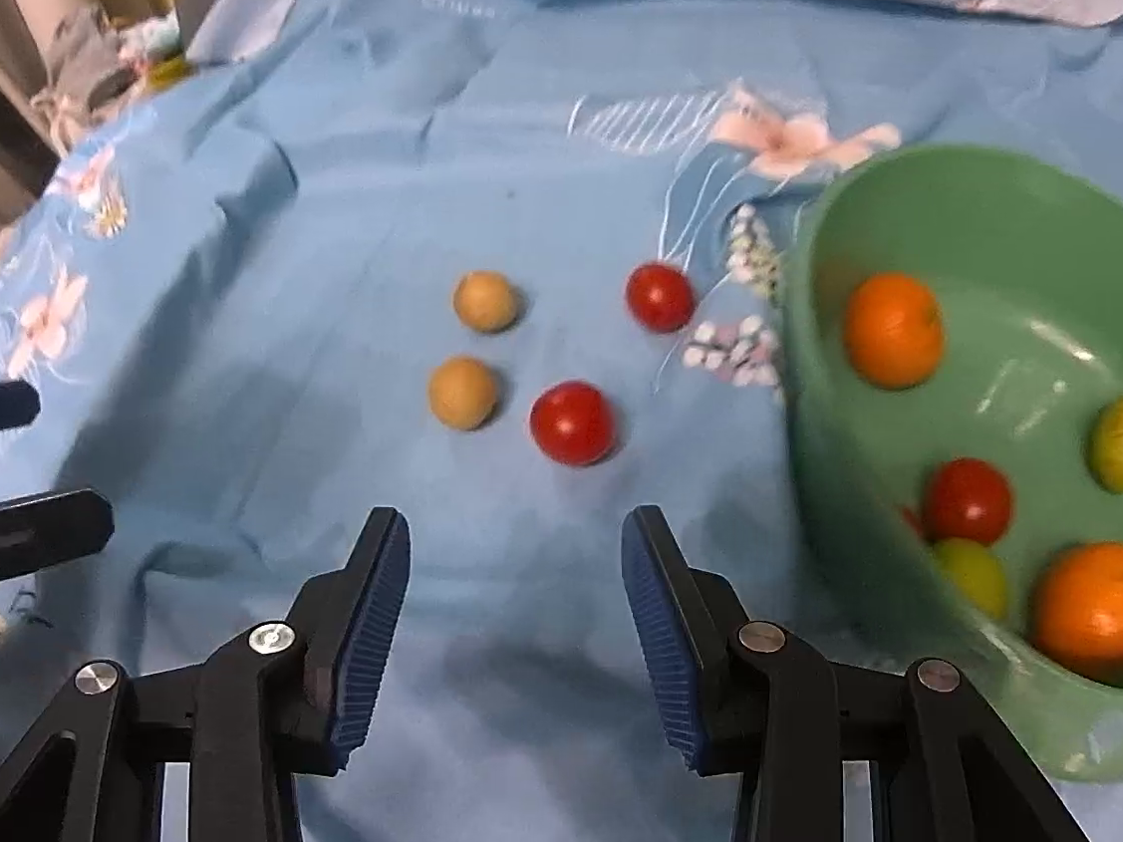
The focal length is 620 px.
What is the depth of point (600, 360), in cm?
24.2
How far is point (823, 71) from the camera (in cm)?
35.4
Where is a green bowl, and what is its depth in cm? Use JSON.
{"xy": [1038, 244], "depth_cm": 18.1}
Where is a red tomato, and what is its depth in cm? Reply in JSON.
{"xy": [967, 496], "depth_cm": 14.9}
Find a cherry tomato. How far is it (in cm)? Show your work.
Location: (573, 424)
Opposite edges: (554, 387), (592, 463)
Size in pixels = √((592 − 554)² + (463 − 387)²) = 85 px
Real size ≈ 2.9 cm
Distance from the camera = focal length × real size ÷ size in pixels = 620 × 2.9 ÷ 85 = 21.2 cm
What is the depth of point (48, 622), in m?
0.171
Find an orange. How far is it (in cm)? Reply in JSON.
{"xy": [895, 339], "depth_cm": 18.7}
